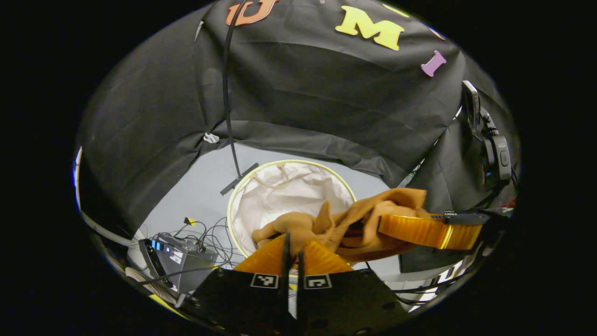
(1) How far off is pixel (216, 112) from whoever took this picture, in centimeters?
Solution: 81.8
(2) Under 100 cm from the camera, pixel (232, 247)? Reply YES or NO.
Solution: YES.
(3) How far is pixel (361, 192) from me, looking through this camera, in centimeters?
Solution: 97.0
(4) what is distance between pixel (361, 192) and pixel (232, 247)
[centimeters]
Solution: 91.1
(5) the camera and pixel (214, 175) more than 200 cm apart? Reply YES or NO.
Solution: NO.
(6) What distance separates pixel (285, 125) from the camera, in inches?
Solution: 37.5
